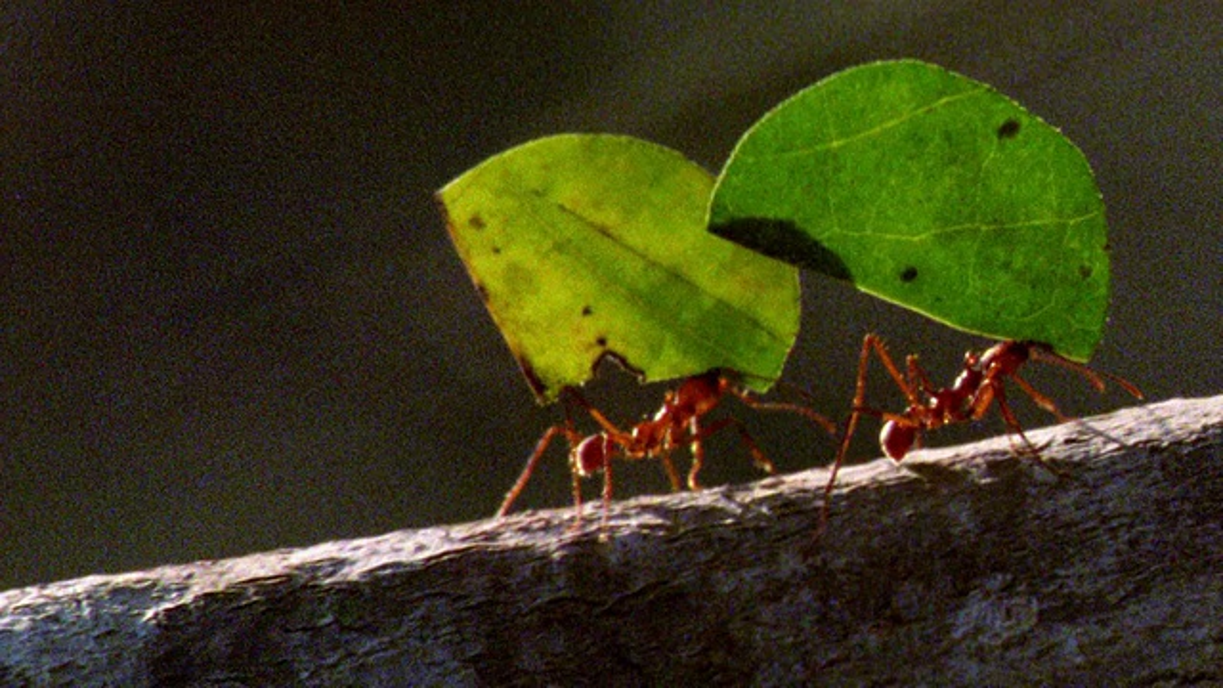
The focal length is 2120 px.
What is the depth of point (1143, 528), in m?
0.091
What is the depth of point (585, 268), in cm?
9.7
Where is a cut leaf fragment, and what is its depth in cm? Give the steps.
Pixel: (927, 203)
Opposite edges: (744, 138), (1107, 268)
Span in the image = √((1107 - 744)² + (268 - 138)²) = 386 px
Actual span ≈ 1.7 cm
Depth = focal length × actual span / span in the image = 2120 × 1.7 / 386 = 9.3 cm
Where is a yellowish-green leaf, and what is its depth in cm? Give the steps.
Pixel: (614, 264)
Opposite edges: (438, 192), (790, 341)
Span in the image = √((790 - 438)² + (341 - 192)²) = 382 px
Actual span ≈ 1.7 cm
Depth = focal length × actual span / span in the image = 2120 × 1.7 / 382 = 9.4 cm
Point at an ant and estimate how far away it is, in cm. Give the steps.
Pixel: (654, 434)
Opposite edges: (505, 495), (815, 411)
Span in the image = √((815 - 505)² + (495 - 411)²) = 321 px
Actual span ≈ 1.6 cm
Depth = focal length × actual span / span in the image = 2120 × 1.6 / 321 = 10.6 cm
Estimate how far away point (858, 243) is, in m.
0.094
